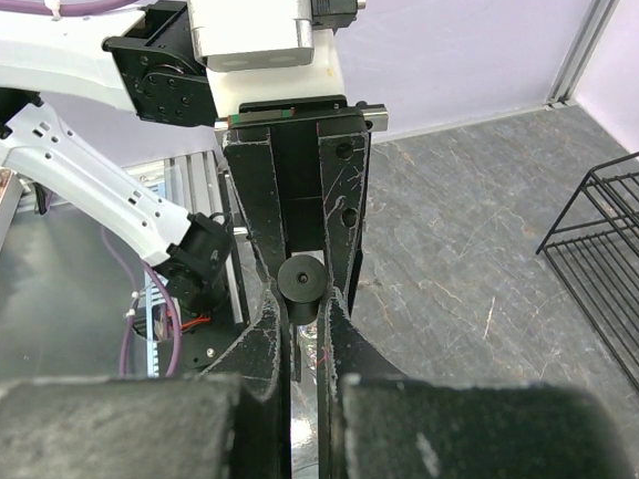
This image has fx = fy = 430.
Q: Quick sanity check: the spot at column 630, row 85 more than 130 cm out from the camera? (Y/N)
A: N
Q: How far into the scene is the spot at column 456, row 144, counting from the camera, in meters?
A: ~0.793 m
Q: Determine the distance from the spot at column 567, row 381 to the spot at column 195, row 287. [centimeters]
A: ~45.9 cm
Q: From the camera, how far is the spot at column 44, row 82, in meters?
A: ~0.312 m
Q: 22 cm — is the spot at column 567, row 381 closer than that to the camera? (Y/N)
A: N
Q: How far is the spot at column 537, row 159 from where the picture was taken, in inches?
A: ~30.0 in
